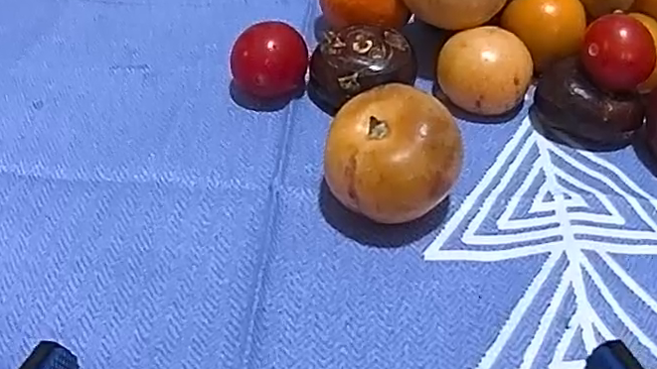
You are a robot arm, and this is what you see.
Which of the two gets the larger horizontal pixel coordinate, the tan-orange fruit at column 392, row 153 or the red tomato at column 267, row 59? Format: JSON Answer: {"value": "the tan-orange fruit"}
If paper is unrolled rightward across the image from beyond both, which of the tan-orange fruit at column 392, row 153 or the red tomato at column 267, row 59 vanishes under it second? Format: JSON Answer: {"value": "the tan-orange fruit"}
